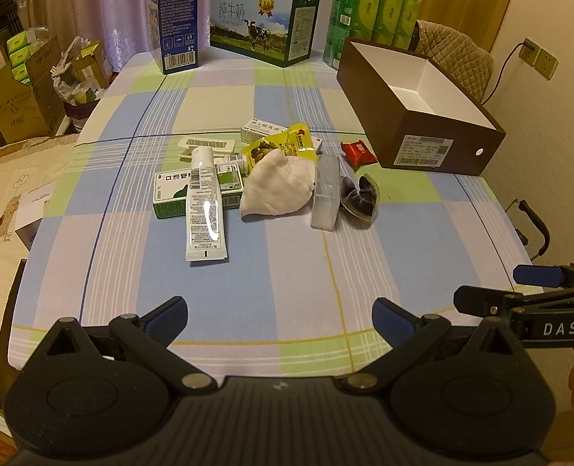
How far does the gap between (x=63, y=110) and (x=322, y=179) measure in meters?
1.316

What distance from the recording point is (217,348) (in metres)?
0.258

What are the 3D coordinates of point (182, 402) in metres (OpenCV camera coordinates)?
(-0.023, 0.037, 0.051)

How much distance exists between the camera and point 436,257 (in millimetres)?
352

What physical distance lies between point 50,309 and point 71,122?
113.2cm

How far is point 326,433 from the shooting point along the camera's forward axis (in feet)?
0.146

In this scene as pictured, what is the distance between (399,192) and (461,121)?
16.3 centimetres

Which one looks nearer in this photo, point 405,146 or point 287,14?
point 405,146

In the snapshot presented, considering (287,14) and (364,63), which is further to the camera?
(287,14)

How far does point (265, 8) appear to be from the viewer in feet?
1.713

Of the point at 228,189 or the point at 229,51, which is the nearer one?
the point at 228,189

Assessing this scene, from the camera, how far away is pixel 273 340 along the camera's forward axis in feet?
0.885

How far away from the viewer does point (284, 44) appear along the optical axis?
1.888 feet

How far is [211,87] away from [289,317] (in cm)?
50.1

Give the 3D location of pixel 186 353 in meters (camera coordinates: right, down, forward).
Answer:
(-0.099, 0.119, 0.249)

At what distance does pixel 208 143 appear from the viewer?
39.8 cm

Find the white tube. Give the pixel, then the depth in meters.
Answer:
[204, 204], 0.316 meters

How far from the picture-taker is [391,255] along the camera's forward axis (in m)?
0.346
